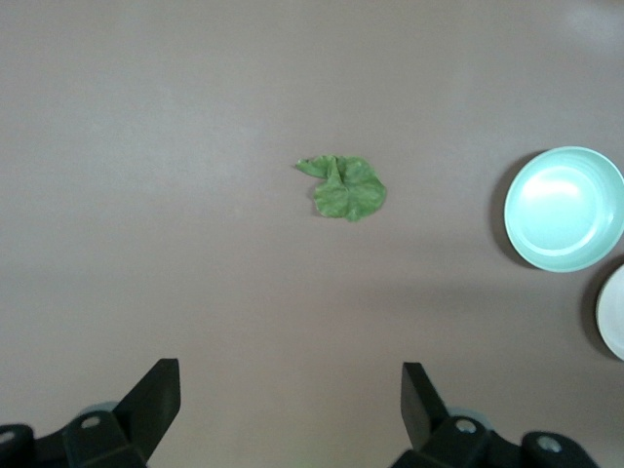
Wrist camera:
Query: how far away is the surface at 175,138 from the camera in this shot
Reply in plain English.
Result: Its depth is about 60.2 centimeters.
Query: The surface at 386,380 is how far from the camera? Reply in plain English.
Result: Estimated at 66.1 centimeters.
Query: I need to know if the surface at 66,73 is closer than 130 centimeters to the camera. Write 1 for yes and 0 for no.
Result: 1
